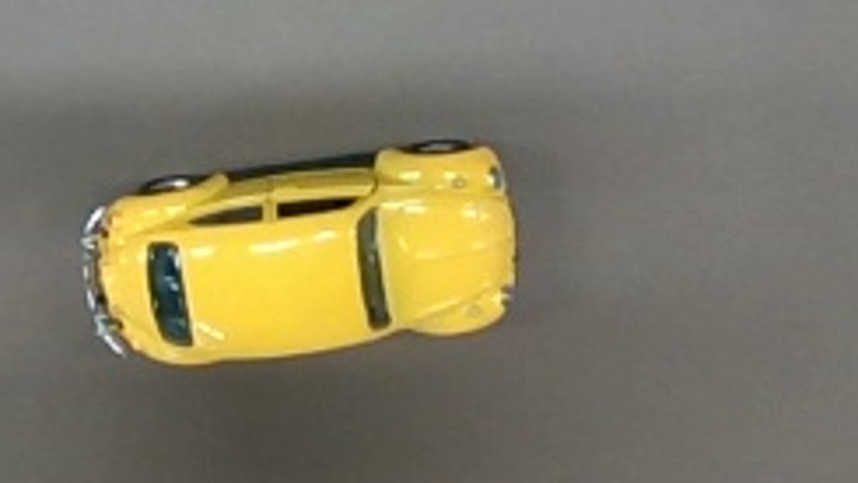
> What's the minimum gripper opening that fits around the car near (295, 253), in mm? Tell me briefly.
The width across the car near (295, 253) works out to 47 mm.
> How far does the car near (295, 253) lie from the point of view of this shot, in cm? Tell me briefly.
The depth of the car near (295, 253) is 32.5 cm.
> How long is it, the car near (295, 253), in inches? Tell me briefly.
Physically, the car near (295, 253) is about 4.3 in in length.
